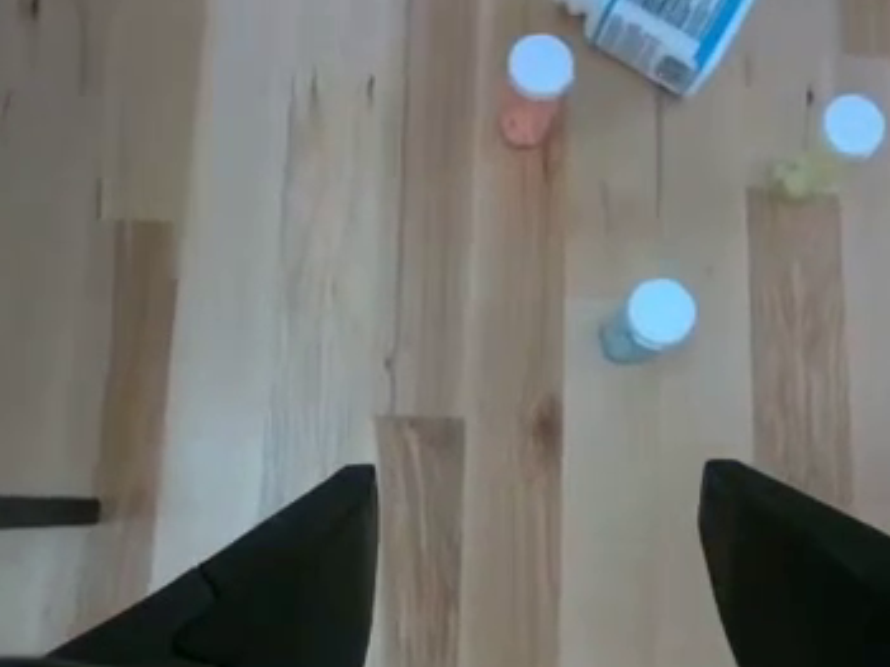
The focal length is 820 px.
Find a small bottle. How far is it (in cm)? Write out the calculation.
Pixel: (645, 328)
Endpoints: (627, 304), (672, 349)
Size in the image = √((672 − 627)² + (349 − 304)²) = 64 px
Actual size ≈ 2.4 cm
Distance = focal length × actual size / size in the image = 820 × 2.4 / 64 = 30.8 cm
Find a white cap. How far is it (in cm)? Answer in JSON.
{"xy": [853, 120], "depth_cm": 33.6}
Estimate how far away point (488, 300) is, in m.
0.38
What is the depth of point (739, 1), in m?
0.37
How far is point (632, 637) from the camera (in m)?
0.36
